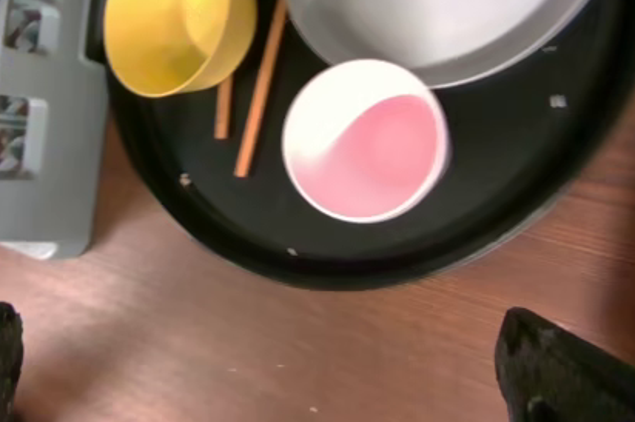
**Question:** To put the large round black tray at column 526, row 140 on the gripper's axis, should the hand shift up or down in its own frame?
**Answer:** It's down.

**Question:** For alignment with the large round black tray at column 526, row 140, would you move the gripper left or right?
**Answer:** My answer: right.

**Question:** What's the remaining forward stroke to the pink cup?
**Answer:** Something like 17.0 cm.

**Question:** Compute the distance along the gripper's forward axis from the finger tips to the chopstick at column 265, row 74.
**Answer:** I'd say 26.8 cm.

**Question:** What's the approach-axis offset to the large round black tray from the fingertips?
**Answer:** 18.2 cm from the fingertips.

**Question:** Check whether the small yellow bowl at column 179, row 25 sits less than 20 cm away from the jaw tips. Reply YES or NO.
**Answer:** NO

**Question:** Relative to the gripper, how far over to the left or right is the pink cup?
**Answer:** Close to 5.6 cm to the right.

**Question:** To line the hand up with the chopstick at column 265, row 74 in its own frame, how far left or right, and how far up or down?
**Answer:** It's 0.5 cm to the right and 2.7 cm down in the gripper's frame.

